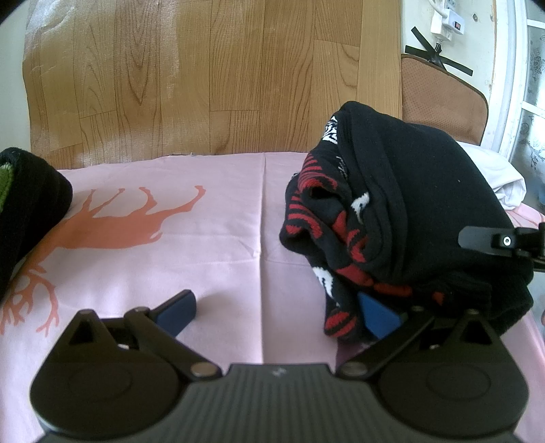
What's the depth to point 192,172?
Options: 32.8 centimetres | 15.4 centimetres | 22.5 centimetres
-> 32.8 centimetres
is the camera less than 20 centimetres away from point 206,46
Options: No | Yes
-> No
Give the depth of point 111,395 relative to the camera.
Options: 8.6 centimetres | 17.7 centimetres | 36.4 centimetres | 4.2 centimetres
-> 4.2 centimetres
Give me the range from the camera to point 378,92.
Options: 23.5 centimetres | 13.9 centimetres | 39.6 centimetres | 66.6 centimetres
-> 39.6 centimetres
